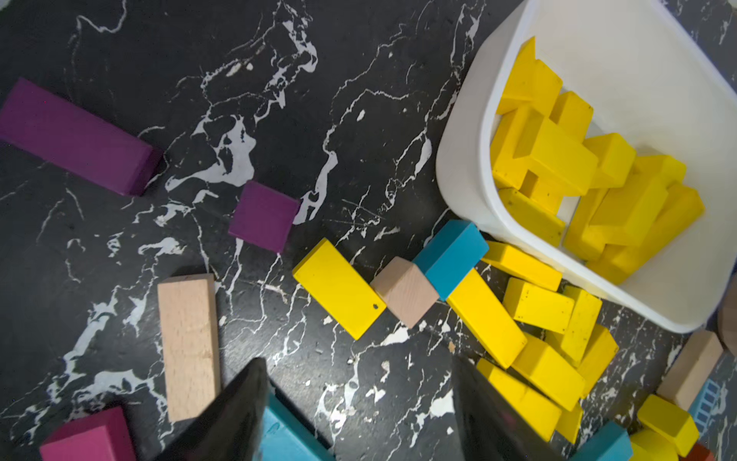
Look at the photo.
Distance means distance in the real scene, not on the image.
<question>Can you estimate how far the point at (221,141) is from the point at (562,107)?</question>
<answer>25.2 centimetres.</answer>
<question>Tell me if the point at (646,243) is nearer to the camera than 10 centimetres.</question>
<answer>No.</answer>
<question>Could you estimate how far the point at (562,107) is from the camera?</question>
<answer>20.4 centimetres.</answer>
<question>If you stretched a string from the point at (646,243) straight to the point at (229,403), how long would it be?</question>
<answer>31.0 centimetres.</answer>
